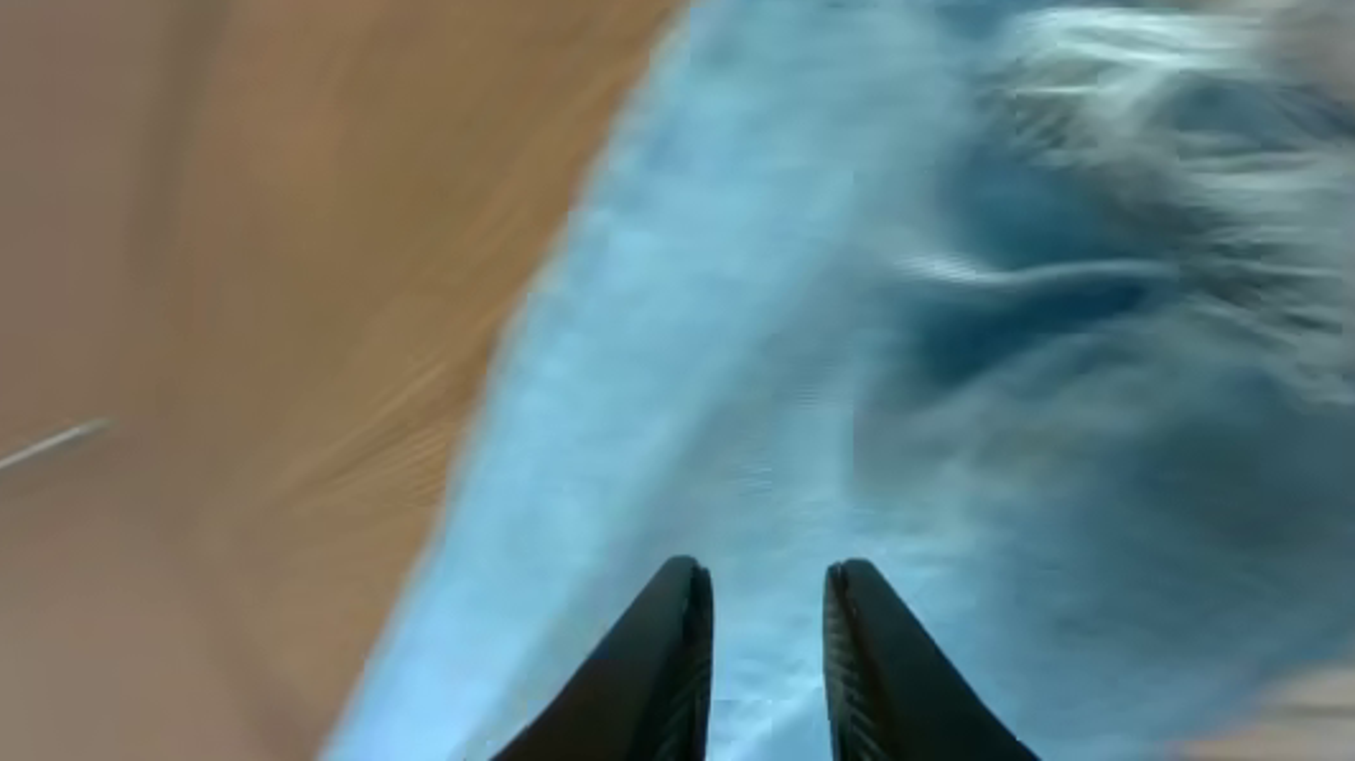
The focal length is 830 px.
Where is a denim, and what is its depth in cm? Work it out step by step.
Pixel: (780, 405)
Endpoints: (555, 254), (1301, 669)
Size in pixels = sqrt((1301 - 555)^2 + (669 - 254)^2) = 854 px
Real size ≈ 16.3 cm
Distance = focal length * real size / size in pixels = 830 * 16.3 / 854 = 15.8 cm
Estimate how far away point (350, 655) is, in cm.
43.6
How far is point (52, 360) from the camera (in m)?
0.57
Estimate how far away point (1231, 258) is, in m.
0.10
